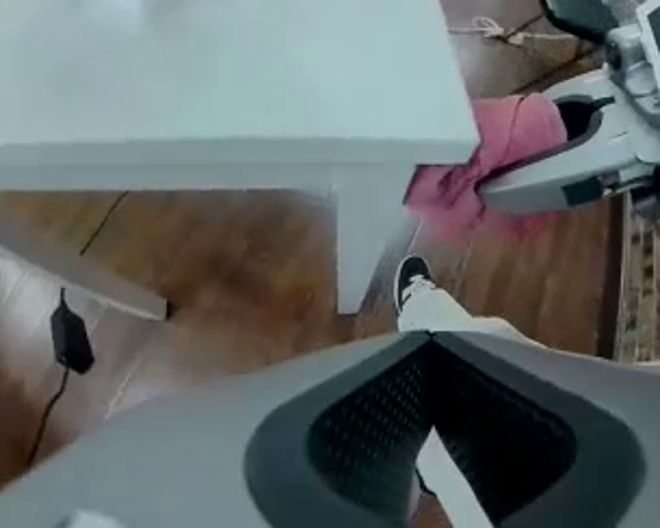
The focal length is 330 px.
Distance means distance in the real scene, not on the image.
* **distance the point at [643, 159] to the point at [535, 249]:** 95 centimetres
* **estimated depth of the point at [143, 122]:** 17 centimetres
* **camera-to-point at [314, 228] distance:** 97 centimetres
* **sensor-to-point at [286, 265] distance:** 95 centimetres
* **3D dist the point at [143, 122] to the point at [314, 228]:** 81 centimetres
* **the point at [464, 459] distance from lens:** 10 centimetres
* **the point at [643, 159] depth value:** 11 centimetres
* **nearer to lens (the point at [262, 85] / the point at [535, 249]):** The point at [262, 85]
